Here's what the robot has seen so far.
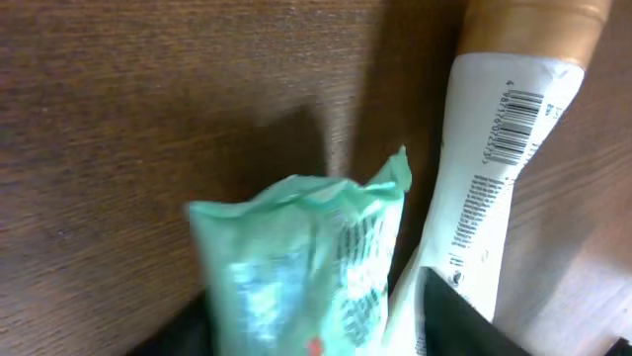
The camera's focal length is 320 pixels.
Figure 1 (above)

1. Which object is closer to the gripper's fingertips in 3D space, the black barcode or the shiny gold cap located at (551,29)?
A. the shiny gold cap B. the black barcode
B.
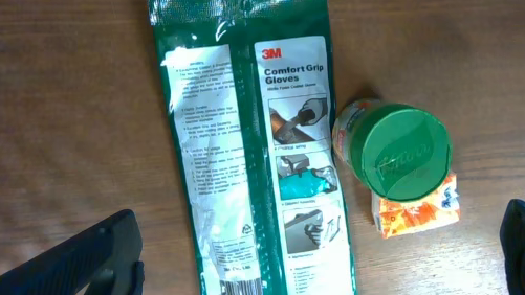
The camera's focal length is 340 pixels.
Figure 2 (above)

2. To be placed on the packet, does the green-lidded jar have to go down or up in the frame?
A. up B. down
A.
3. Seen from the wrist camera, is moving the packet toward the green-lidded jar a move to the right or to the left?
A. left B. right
B.
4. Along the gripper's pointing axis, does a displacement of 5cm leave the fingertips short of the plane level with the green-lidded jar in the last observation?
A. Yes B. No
A.
